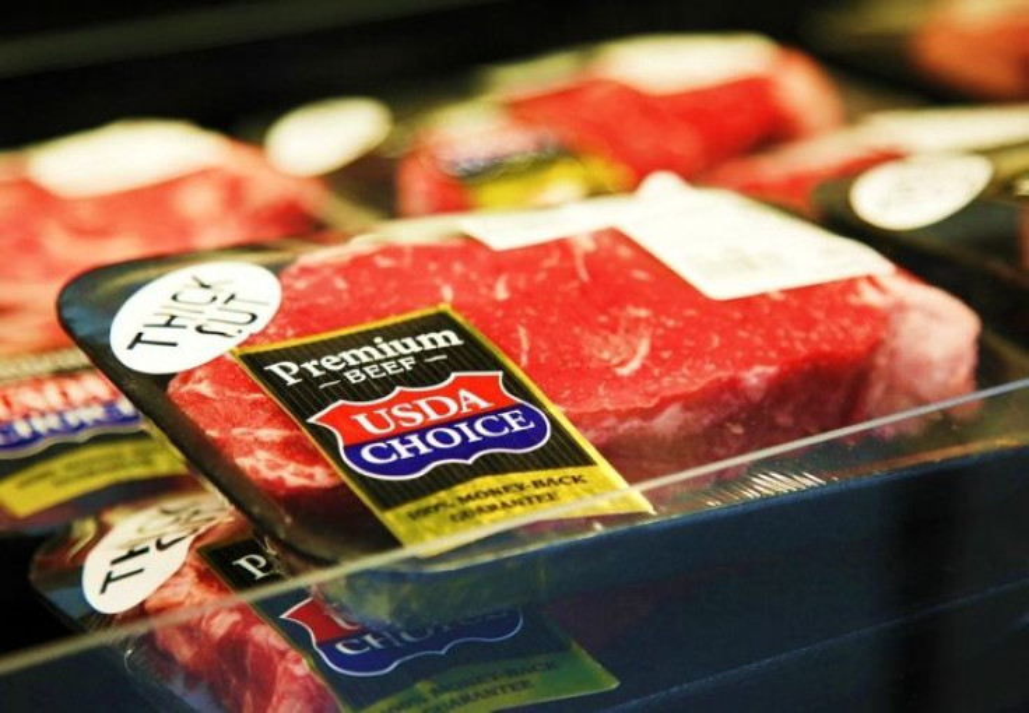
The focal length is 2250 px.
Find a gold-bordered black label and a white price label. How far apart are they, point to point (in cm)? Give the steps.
Gold-bordered black label: at (432, 424), depth ≈ 50.7 cm
White price label: at (744, 246), depth ≈ 58.6 cm
Difference in the image plane ≈ 9.0 cm
Depth difference = 58.6 − 50.7 = 7.9 cm
Straight-line distance = √(difference in the image plane² + depth difference²) = √(9.0² + 7.9²) = 12.0 cm
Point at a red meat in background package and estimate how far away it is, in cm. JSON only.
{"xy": [624, 119], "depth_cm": 80.1}
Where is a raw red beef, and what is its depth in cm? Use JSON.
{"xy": [611, 353], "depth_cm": 54.5}
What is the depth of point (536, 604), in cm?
48.3
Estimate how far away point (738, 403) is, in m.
0.54
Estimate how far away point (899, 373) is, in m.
0.56
